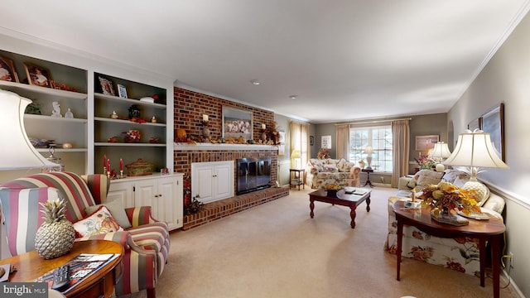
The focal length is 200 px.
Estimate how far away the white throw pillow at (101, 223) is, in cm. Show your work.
Edge pixels: (73, 225), (114, 218)
True size: about 33.8 cm
Size in the image = sqrt((114 - 73)^2 + (225 - 218)^2) = 42 px
Distance = focal length * true size / size in the image = 200 * 33.8 / 42 = 161.0 cm
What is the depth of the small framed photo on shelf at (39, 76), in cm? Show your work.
Edge pixels: (26, 75), (50, 75)
True size: about 25.7 cm
Size in the image = 50 - 26 = 24 px
Distance = focal length * true size / size in the image = 200 * 25.7 / 24 = 214.2 cm
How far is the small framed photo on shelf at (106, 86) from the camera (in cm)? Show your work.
Edge pixels: (98, 76), (114, 95)
True size: about 32.0 cm
Size in the image = sqrt((114 - 98)^2 + (95 - 76)^2) = 25 px
Distance = focal length * true size / size in the image = 200 * 32.0 / 25 = 256.0 cm
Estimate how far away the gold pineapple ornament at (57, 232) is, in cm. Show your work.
Edge pixels: (55, 199), (54, 258)
True size: about 30.7 cm
Size in the image = sqrt((55 - 54)^2 + (258 - 199)^2) = 59 px
Distance = focal length * true size / size in the image = 200 * 30.7 / 59 = 104.1 cm
